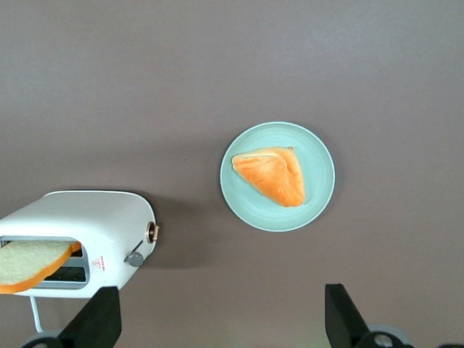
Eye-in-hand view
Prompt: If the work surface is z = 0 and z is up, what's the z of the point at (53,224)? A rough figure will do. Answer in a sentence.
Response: Relative to the work surface, the height of the point at (53,224) is 152 millimetres.

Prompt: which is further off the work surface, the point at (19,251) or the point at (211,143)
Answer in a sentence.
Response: The one that's higher is the point at (19,251).

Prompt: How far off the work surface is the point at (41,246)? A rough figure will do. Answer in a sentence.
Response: Measured up from the work surface, the point at (41,246) is at 155 millimetres.

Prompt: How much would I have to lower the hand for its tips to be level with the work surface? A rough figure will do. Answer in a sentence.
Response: To bring its tips level with the work surface, the hand must descend 473 millimetres.

